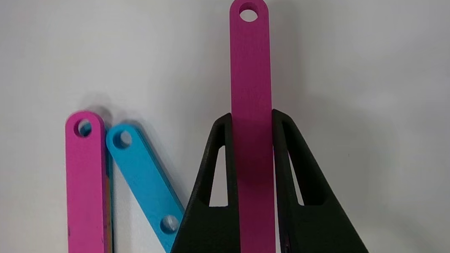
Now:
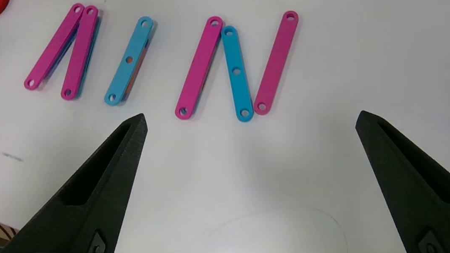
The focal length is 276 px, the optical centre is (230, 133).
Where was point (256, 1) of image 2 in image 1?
[157, 42]
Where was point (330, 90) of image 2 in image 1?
[366, 208]
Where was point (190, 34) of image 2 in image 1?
[44, 155]
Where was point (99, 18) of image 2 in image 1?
out of view
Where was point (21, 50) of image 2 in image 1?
out of view
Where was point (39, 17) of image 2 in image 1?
out of view
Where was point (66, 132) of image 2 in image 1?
out of view
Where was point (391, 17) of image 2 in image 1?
[447, 14]
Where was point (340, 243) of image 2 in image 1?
out of view
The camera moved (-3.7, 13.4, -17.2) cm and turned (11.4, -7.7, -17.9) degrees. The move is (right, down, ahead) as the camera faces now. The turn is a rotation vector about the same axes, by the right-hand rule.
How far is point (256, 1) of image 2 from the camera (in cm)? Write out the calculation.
Match in image 1: (157, 42)
Lens distortion: small
With the camera's turn undone = (157, 42) rotated by (-11.4, 7.7, 17.9) degrees = (219, 89)
Parallax in y = 89 - 1 = 88 px
Pixels from centre = 89 - 133 = -44 px
Depth = (focal length * move down - pixels from centre * move ahead) / parallax = (276 * 13.4 - (-44) * (-17.2)) / 88 = (3698.4 - 756.8) / 88 = 2941.6 / 88 = 33.4 cm
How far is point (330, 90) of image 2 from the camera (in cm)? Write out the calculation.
Match in image 1: (366, 208)
Lens distortion: small
With the camera's turn undone = (366, 208) rotated by (-11.4, 7.7, 17.9) degrees = (386, 333)
Parallax in y = 333 - 90 = 243 px
Pixels from centre = 333 - 133 = 200 px
Depth = (focal length * move down - pixels from centre * move ahead) / parallax = (276 * 13.4 - 200 * (-17.2)) / 243 = (3698.4 - (-3440)) / 243 = 7138.4 / 243 = 29.4 cm
